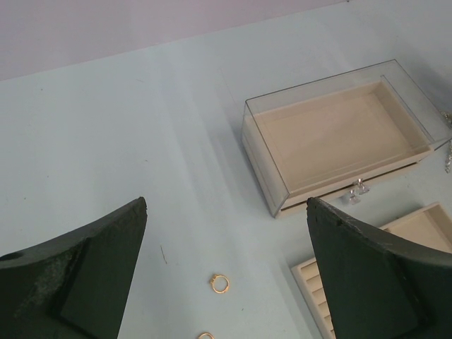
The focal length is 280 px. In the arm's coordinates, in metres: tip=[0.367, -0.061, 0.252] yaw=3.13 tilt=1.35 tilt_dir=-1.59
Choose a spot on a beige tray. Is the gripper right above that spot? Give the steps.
Beige tray: at (427, 227)
Spot straight below the gripper: (225, 267)
Offset right in the image ≈ 0.287 m
Offset up in the image ≈ 0.049 m
Image right, in the arm's axes = (cos(yaw), sin(yaw)) = (cos(3.13), sin(3.13)) = (-1.000, 0.012)
Image up, in the arm's axes = (-sin(yaw), cos(yaw)) = (-0.012, -1.000)
Move = offset right × image right + offset up × image up = 0.287 × (-1.000, 0.012) + 0.049 × (-0.012, -1.000) = (-0.288, -0.046) m
New position = tip + move = (0.367, -0.061) + (-0.288, -0.046) = (0.079, -0.107) m
Length of the move = √((-0.288)² + (-0.046)²) = 0.292 m
Lined up (within 0.02 m)? 0.292 ≥ 0.02, so no
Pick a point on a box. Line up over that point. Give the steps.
Box: at (316, 137)
Spot straight below the gripper: (225, 267)
Offset right in the image ≈ 0.132 m
Offset up in the image ≈ 0.173 m
Image right, in the arm's axes = (cos(yaw), sin(yaw)) = (cos(3.13), sin(3.13)) = (-1.000, 0.012)
Image up, in the arm's axes = (-sin(yaw), cos(yaw)) = (-0.012, -1.000)
Move = offset right × image right + offset up × image up = 0.132 × (-1.000, 0.012) + 0.173 × (-0.012, -1.000) = (-0.134, -0.171) m
New position = tip + move = (0.367, -0.061) + (-0.134, -0.171) = (0.233, -0.232) m
Length of the move = √((-0.134)² + (-0.171)²) = 0.217 m
Already lined up (within 0.02 m)? 0.217 ≥ 0.02, so no
